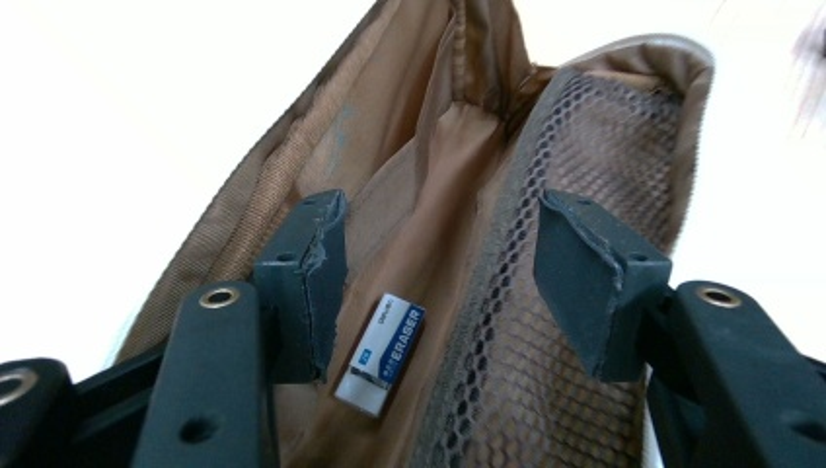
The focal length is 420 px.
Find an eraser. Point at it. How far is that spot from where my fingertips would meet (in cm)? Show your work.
Where the fingertips would meet: pixel (450, 241), depth ≈ 11.2 cm
Eraser: pixel (382, 353), depth ≈ 15.7 cm
Ahead = object depth − fingertip depth = 15.7 − 11.2 = 4.5 cm
Right of the fingertips ≈ -2.1 cm
Down from the fingertips ≈ 4.2 cm
Total distance = √(ahead² + right² + down²) = √(4.5² + (-2.1)² + 4.2²) = 6.5 cm
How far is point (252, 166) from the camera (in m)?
0.084
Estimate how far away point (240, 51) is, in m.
0.239
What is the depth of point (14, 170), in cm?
19.9
